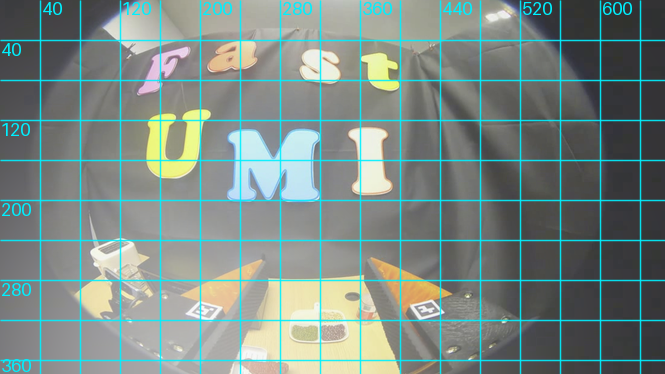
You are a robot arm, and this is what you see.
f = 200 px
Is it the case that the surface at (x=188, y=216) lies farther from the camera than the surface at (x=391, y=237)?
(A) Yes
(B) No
(B) No

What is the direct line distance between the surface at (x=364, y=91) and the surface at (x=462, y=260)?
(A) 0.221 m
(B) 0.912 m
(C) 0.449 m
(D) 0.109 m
(B) 0.912 m

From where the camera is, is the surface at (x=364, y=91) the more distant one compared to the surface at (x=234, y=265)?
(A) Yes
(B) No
(A) Yes

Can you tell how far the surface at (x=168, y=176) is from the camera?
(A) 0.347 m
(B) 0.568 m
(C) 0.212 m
(B) 0.568 m

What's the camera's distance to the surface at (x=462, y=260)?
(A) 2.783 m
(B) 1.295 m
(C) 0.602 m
(C) 0.602 m

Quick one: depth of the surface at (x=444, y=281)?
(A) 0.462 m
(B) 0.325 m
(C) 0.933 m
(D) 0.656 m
(D) 0.656 m

